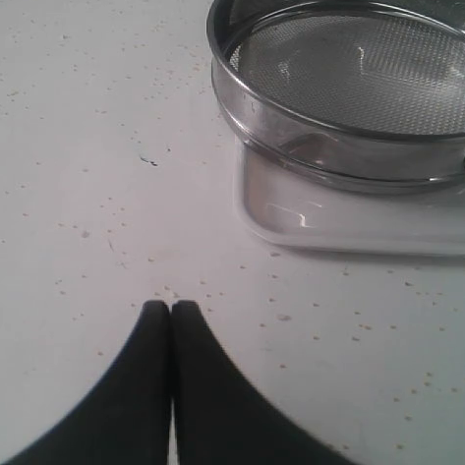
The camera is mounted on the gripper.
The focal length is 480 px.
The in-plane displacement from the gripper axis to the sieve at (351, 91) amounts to 124 millimetres right and 30 millimetres up.
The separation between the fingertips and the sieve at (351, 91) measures 264 millimetres.
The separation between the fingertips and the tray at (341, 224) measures 184 millimetres.
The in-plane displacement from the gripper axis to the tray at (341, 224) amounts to 99 millimetres right and 33 millimetres down.
